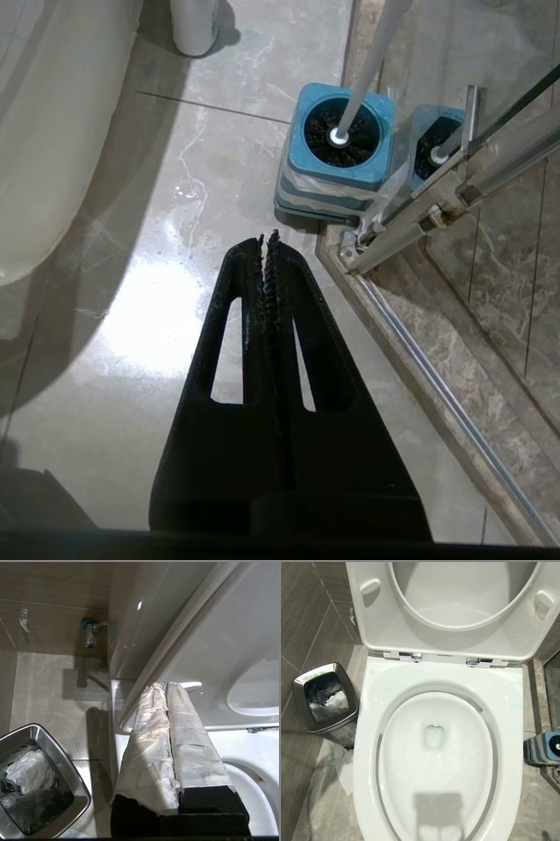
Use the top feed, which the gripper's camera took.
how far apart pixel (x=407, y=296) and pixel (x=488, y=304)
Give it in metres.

0.117 metres.

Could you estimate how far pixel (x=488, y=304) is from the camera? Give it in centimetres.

67.9 centimetres.

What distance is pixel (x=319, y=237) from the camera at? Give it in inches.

26.8 inches.

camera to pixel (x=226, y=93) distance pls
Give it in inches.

27.7 inches.

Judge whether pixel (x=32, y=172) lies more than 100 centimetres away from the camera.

No.

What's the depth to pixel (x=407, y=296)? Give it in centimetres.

63.7 centimetres.

